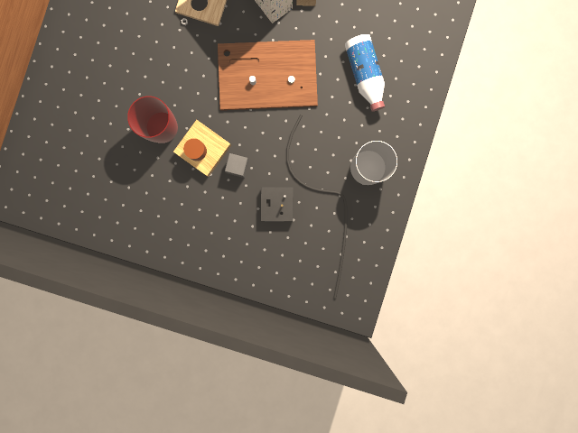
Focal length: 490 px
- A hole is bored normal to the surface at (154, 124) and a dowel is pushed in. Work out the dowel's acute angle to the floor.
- 90 deg
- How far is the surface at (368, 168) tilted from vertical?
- 90 deg
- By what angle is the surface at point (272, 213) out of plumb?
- 90 deg
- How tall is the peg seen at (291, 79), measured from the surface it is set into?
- 8 mm
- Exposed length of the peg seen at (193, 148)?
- 36 mm
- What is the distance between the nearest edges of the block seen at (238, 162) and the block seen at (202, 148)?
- 14 mm
